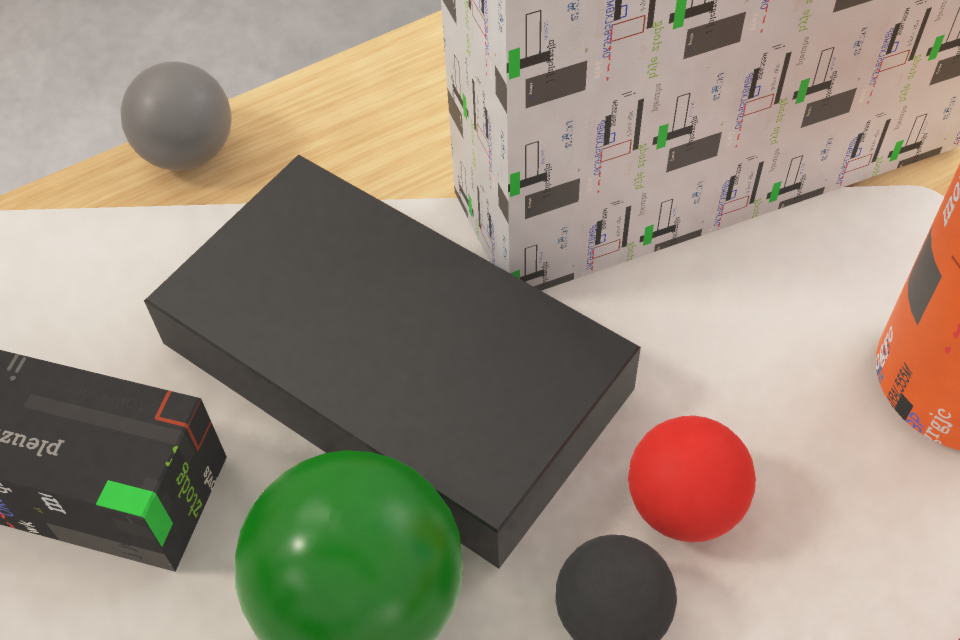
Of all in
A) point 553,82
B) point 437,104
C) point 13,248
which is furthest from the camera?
point 437,104

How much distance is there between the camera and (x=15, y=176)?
1.30 metres

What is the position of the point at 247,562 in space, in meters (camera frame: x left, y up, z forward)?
(0.065, -0.067, 0.332)

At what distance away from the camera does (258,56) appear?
139.4 cm

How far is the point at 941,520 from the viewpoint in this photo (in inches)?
15.35

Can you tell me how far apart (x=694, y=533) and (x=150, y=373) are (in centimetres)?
20.1

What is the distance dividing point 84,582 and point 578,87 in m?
0.22

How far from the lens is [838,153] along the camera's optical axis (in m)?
0.45

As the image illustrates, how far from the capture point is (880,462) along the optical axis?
402 mm

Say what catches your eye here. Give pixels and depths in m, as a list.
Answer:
- ball (691, 478): 0.359 m

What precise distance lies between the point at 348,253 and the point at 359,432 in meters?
0.07

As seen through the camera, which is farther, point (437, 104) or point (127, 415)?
point (437, 104)

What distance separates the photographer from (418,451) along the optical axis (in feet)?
1.24

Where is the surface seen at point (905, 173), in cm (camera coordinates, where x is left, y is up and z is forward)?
(-16.9, 5.8, 47.5)

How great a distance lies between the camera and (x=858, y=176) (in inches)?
18.38

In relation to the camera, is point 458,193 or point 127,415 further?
point 458,193

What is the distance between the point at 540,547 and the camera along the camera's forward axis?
0.39 m

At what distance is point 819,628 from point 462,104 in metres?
0.21
